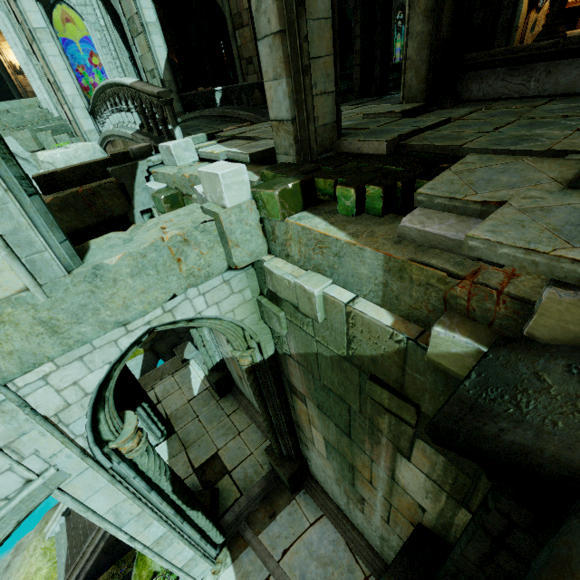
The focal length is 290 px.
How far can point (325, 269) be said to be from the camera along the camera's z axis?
10.5 ft

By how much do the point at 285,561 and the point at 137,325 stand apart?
275 inches

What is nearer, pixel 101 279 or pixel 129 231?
pixel 101 279

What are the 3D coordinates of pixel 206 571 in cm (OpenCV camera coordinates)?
(-194, 650, 670)

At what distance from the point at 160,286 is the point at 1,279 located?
4.37ft

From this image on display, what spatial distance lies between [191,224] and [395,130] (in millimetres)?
3022

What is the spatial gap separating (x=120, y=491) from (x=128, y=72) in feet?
70.8

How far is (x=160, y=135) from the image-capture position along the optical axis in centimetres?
789

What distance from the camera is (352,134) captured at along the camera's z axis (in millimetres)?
4234

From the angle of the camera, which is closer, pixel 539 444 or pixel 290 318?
pixel 539 444

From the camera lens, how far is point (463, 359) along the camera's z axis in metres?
2.03

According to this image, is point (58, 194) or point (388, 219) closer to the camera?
point (388, 219)

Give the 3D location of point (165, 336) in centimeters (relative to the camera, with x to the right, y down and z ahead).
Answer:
(-767, 287, 1786)

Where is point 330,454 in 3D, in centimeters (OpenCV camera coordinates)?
(80, 327, 576)

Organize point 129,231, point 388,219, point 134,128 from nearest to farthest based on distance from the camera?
point 388,219, point 129,231, point 134,128

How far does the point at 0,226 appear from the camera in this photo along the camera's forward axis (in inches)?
94.3

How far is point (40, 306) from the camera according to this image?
9.02 ft

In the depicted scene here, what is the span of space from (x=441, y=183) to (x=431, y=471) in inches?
118

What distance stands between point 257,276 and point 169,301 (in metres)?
1.30

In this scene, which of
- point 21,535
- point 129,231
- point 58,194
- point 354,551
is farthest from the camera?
point 21,535

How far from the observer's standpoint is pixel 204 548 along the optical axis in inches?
257

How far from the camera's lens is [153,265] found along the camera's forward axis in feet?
10.7

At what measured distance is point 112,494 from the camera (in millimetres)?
4168
